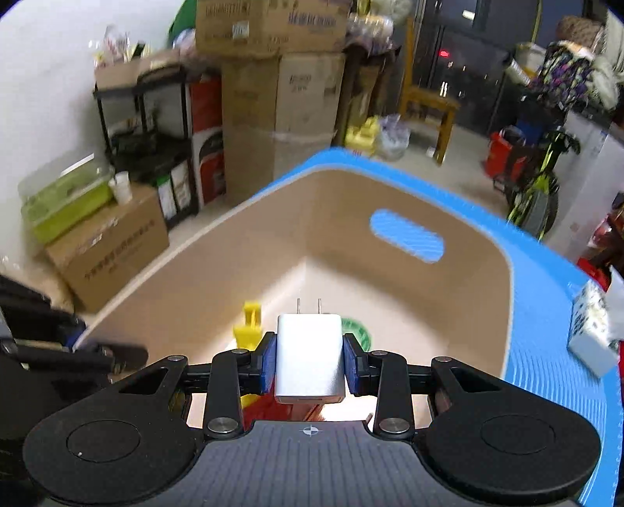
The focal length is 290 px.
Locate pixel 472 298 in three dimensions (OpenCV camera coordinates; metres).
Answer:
(0.153, 0.023, 0.247)

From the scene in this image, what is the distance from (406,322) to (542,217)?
515mm

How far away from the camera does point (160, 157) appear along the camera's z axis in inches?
32.06

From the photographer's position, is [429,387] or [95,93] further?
[95,93]

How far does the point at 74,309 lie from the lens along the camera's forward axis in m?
0.720

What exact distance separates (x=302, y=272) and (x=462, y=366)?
0.256 m

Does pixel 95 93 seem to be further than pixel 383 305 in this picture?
Yes

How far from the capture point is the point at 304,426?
5.9cm

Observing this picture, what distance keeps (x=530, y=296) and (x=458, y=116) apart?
116.42 inches

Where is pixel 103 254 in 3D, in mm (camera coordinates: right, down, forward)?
(-608, -59, 700)

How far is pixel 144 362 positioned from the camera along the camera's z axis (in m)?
0.167

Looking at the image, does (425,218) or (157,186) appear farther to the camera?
(157,186)

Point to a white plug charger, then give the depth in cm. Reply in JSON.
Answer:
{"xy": [310, 358], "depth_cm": 12.2}

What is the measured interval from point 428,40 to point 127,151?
108.71 inches

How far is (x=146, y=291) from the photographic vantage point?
0.157 metres

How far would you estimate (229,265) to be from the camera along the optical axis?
0.738ft

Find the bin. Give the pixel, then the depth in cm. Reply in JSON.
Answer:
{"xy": [273, 234], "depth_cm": 25.9}

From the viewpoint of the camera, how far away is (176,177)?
36.68 inches

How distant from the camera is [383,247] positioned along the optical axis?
299mm
